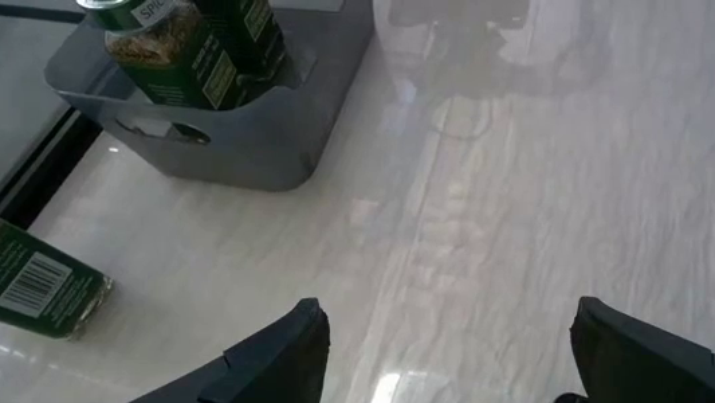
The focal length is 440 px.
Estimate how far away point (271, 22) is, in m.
0.31
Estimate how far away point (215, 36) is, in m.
0.26
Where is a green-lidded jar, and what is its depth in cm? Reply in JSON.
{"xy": [43, 290], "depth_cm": 22.0}
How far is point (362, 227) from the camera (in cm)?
26.7
